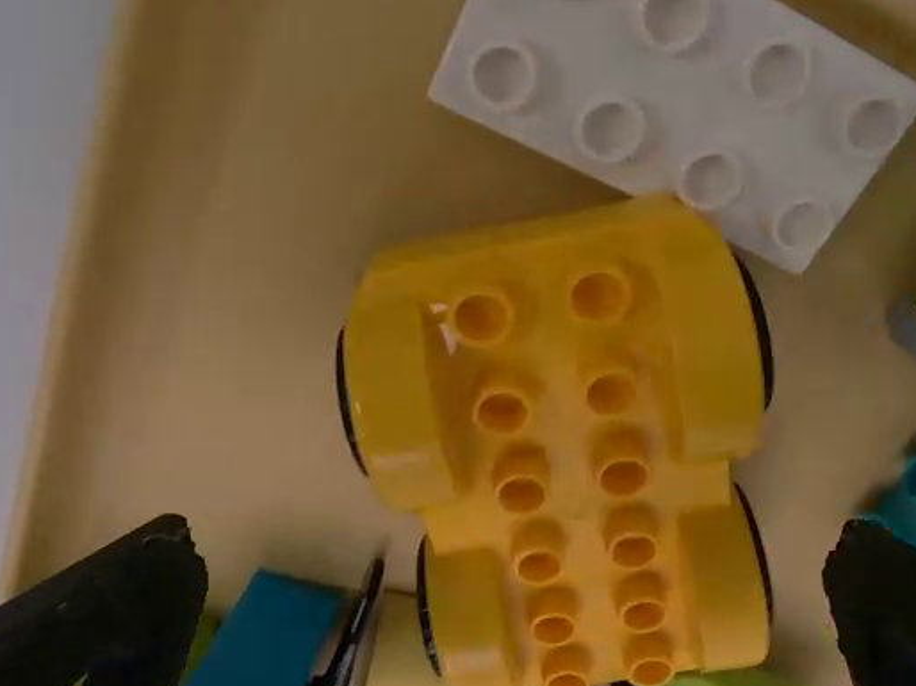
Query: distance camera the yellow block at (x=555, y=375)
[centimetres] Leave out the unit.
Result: 10.2
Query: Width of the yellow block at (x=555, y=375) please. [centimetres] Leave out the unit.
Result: 5.4
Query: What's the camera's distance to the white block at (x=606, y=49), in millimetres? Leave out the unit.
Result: 95
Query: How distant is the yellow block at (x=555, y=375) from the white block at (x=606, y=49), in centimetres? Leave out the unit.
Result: 4.6
